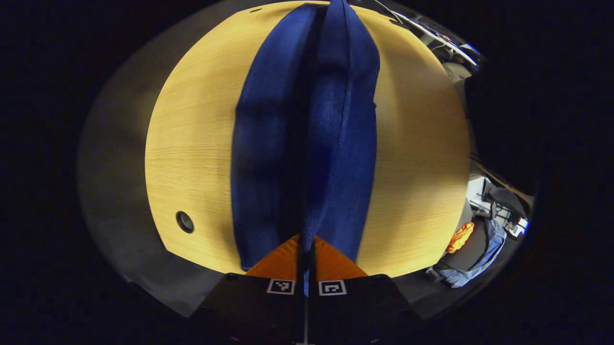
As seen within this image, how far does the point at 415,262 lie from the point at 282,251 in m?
0.273

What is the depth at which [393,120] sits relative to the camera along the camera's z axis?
0.157 metres

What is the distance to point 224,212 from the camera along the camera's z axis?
18.2 centimetres

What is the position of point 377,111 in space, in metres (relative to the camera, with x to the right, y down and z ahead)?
(0.086, -0.086, 0.156)

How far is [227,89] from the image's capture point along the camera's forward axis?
15.9 centimetres

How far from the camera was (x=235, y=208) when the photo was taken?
17.7 centimetres

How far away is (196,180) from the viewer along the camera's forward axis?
0.178m

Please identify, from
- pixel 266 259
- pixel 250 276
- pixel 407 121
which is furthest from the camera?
pixel 407 121

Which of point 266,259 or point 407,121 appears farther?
point 407,121

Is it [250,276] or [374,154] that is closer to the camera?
[250,276]

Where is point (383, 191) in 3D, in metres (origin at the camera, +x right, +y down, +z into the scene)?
(0.095, 0.024, 0.170)

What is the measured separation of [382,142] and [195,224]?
30.1 cm

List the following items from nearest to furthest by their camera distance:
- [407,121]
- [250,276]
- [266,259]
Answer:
[250,276] < [266,259] < [407,121]

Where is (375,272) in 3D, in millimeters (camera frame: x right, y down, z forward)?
(119, 189, 191)

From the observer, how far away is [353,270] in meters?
0.076

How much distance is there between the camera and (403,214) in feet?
0.571

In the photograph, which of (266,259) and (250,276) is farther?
(266,259)

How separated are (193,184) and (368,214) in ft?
0.801

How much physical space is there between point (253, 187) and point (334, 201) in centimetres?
9.4

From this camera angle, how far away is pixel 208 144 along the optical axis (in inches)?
6.70

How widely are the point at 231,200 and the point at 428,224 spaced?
29.7cm

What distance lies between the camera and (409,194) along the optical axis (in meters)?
0.170

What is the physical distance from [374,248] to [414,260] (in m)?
0.121
